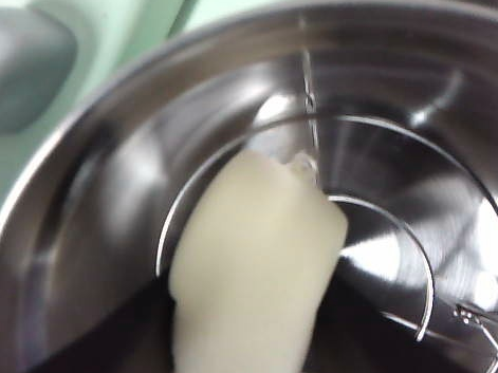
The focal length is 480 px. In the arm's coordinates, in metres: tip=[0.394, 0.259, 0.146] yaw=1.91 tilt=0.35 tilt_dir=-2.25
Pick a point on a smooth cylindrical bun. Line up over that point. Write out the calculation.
Smooth cylindrical bun: pixel (251, 295)
Spot straight below the gripper: (248, 275)
Offset right in the image: about 0.005 m
Offset up in the image: about 0.006 m, after correcting for the viewing angle (in raw pixels, the point is below the landing spot)
Image right, in the arm's axes = (cos(yaw), sin(yaw)) = (cos(1.91), sin(1.91)) = (-0.333, 0.943)
Image up, in the arm's axes = (-sin(yaw), cos(yaw)) = (-0.943, -0.333)
Move = offset right * image right + offset up * image up = 0.005 * (-0.333, 0.943) + 0.006 * (-0.943, -0.333) = (-0.007, 0.003) m
Goal = tip + move = (0.394, 0.259) + (-0.007, 0.003) = (0.387, 0.262) m
Distance to move = sqrt((-0.007)^2 + 0.003^2) = 0.008 m
Lined up before the move (within 0.02 m)? 0.008 < 0.02, so yes
